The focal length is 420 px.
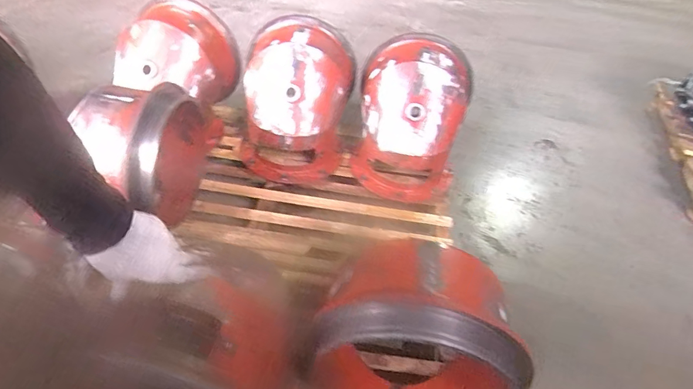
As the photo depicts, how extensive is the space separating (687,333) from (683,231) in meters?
0.422

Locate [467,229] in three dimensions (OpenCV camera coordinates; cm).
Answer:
(39.4, 11.5, 135.5)

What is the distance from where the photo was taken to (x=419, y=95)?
3.755 feet

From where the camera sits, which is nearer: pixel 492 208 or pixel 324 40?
pixel 324 40

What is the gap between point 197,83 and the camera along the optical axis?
1.232 metres

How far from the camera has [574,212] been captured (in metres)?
1.451

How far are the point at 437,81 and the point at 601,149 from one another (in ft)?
3.537

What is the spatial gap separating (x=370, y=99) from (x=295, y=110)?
0.232 metres

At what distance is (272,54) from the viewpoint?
3.937 feet

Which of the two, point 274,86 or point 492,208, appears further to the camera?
point 492,208

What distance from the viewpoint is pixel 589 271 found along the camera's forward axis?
128.1 centimetres

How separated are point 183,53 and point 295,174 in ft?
1.551

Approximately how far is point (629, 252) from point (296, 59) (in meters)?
1.211

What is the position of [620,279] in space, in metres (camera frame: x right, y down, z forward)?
(0.840, 0.262, 1.278)

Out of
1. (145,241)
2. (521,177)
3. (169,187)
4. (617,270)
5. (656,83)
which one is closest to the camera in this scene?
(145,241)

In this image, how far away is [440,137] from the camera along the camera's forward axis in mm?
1180

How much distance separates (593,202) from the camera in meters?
1.511

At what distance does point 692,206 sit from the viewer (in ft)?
4.886

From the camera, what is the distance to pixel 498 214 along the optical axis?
4.633ft

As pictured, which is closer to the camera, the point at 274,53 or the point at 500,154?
the point at 274,53

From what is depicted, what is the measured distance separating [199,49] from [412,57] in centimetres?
61.3

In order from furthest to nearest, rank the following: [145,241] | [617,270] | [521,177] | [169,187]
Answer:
[521,177] → [617,270] → [169,187] → [145,241]

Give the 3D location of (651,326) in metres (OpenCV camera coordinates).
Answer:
(0.866, 0.374, 1.181)
